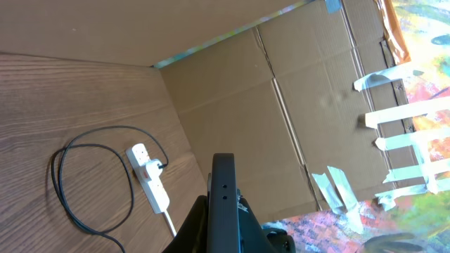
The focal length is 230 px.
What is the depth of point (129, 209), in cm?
56.7
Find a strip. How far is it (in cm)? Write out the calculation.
Pixel: (396, 73)
Edges: (354, 85), (417, 66)
Size in pixels = √((417 − 354)² + (85 − 66)²) = 66 px
Real size ≈ 22.4 cm
Depth = focal length × real size ÷ size in pixels = 230 × 22.4 ÷ 66 = 78.1 cm
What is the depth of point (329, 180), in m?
0.941
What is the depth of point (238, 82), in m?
0.925
